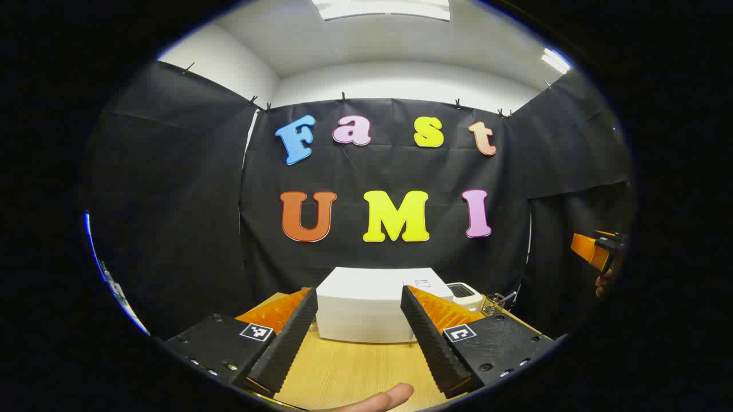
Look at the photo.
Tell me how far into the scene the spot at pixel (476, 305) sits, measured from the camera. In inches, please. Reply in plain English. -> From the lens, the spot at pixel (476, 305) is about 17.5 inches away.
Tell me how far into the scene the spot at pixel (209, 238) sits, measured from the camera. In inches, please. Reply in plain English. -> From the lens, the spot at pixel (209, 238) is about 25.1 inches away.
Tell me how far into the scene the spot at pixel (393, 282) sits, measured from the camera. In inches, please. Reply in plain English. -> From the lens, the spot at pixel (393, 282) is about 22.0 inches away.
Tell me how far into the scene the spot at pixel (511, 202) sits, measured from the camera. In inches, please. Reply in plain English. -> From the lens, the spot at pixel (511, 202) is about 32.4 inches away.
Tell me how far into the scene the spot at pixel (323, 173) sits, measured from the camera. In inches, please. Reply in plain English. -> From the lens, the spot at pixel (323, 173) is about 37.1 inches away.
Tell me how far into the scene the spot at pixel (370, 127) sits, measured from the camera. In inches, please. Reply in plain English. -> From the lens, the spot at pixel (370, 127) is about 38.0 inches away.
